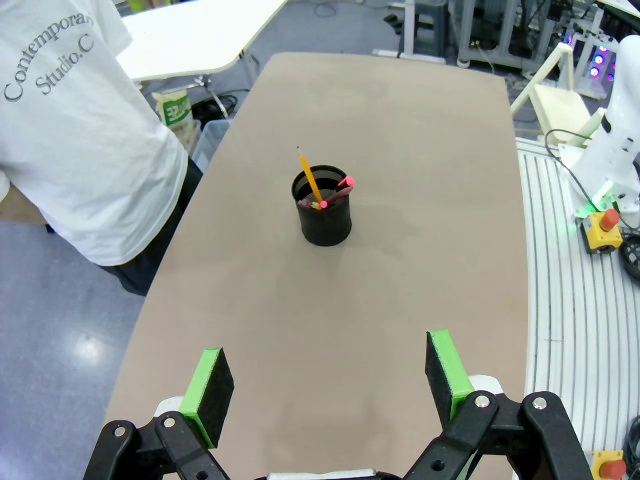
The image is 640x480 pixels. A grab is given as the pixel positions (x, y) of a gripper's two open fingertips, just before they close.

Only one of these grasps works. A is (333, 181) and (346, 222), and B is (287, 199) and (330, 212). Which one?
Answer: A

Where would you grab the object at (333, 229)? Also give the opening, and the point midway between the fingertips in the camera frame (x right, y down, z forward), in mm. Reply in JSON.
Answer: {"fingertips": [[300, 189], [328, 191]], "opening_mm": 39, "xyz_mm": [-10, -76, 487]}

